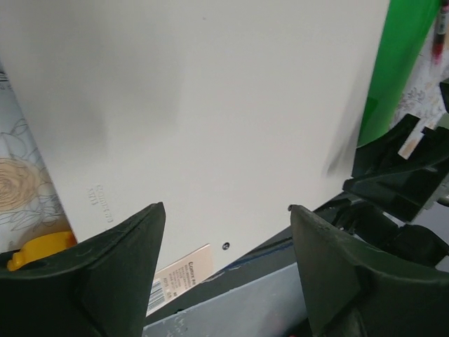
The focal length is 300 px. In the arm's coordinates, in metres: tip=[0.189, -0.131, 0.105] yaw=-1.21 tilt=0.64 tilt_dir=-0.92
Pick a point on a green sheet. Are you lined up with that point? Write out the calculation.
Green sheet: pixel (412, 13)
Going straight down, the gripper lands at: (160, 140)
Error right in the image ≈ 0.308 m
Error up in the image ≈ 0.034 m
Image right, in the arm's axes = (cos(yaw), sin(yaw)) = (cos(-1.21), sin(-1.21)) = (0.353, -0.936)
Image up, in the arm's axes = (-sin(yaw), cos(yaw)) = (0.936, 0.353)
Move = error right × image right + error up × image up = 0.308 × (0.353, -0.936) + 0.034 × (0.936, 0.353) = (0.141, -0.276) m
New position = tip + move = (0.189, -0.131) + (0.141, -0.276) = (0.330, -0.407) m
Length of the move = √(0.141² + (-0.276)²) = 0.310 m
Lined up (within 0.02 m)? 0.310 ≥ 0.02, so no
